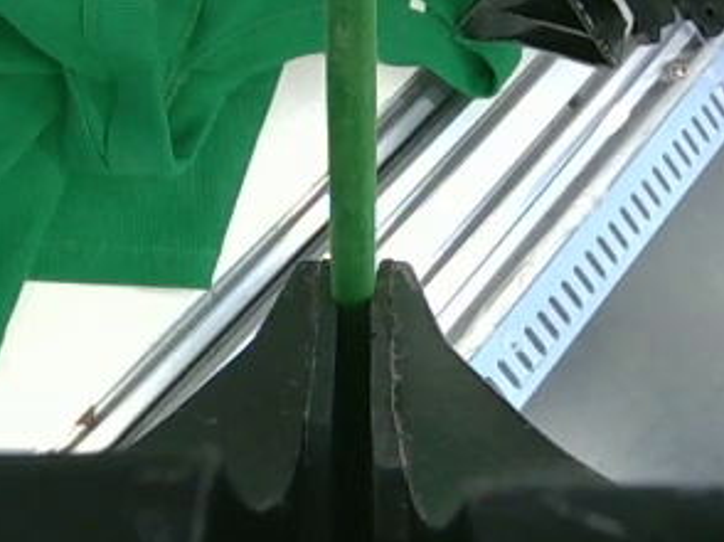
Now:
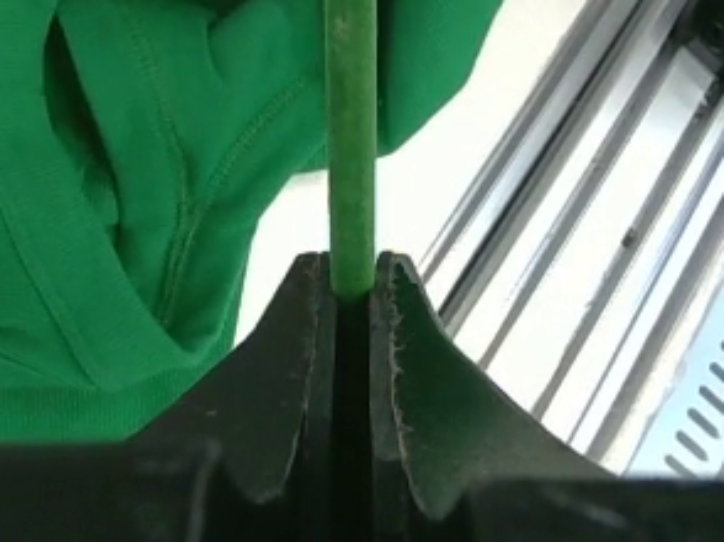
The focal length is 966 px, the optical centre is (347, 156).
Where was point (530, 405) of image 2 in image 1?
[481, 204]
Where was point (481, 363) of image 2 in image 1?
[450, 164]
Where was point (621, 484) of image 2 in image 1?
on the gripper
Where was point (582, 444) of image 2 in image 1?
[514, 242]
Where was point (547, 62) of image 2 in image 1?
out of view
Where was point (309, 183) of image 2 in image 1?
hidden
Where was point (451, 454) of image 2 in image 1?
on the gripper
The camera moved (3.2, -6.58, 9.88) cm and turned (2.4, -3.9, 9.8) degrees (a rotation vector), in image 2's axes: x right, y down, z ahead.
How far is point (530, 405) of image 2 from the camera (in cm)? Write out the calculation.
Same point in image 1: (481, 204)
Lens distortion: small
Without the rotation = (481, 204) rotated by (-2.4, 3.9, -9.8) degrees = (559, 216)
Disparity in y = 216 − 405 = -189 px
Pixels from centre = 216 − 156 = 60 px
Depth = (focal length × move down − pixels from centre × move ahead) / disparity = (966 × (-6.58) − 60 × 9.88) / (-189) = (-6356.28 − 592.8) / (-189) = -6949.08 / (-189) = 36.8 cm
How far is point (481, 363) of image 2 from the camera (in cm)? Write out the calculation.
Same point in image 1: (450, 164)
Lens distortion: small
Without the rotation = (450, 164) rotated by (-2.4, 3.9, -9.8) degrees = (520, 181)
Disparity in y = 181 − 363 = -182 px
Pixels from centre = 181 − 156 = 25 px
Depth = (focal length × move down − pixels from centre × move ahead) / disparity = (966 × (-6.58) − 25 × 9.88) / (-182) = (-6356.28 − 247) / (-182) = -6603.28 / (-182) = 36.3 cm
